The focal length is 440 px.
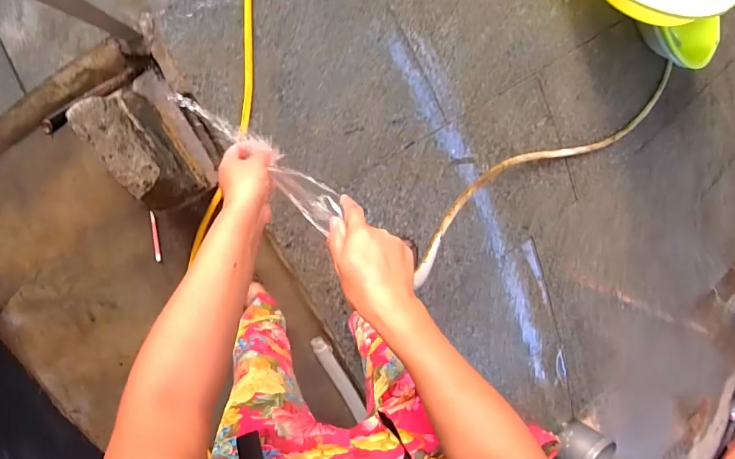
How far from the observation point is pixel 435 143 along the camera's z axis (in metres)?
1.18

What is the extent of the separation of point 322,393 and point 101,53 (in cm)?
115.5

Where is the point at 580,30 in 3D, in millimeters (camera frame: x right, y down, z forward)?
(725, -617, 1218)

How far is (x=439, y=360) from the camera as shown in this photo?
1.307 ft

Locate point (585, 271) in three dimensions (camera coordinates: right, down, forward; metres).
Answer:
(0.804, 0.164, 1.480)

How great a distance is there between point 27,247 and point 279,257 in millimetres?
709

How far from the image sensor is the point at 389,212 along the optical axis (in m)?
1.19

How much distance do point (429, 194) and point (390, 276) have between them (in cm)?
79.7

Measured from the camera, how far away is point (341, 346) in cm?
123.3

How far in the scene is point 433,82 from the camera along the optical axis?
3.668ft

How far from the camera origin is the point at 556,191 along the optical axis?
4.408 feet

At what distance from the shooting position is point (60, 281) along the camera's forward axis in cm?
99.0

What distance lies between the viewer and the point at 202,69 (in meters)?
0.94

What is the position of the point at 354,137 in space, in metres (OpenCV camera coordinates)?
(-0.030, -0.231, 1.103)

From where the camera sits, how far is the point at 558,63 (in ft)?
4.01

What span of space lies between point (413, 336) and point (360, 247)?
0.338ft
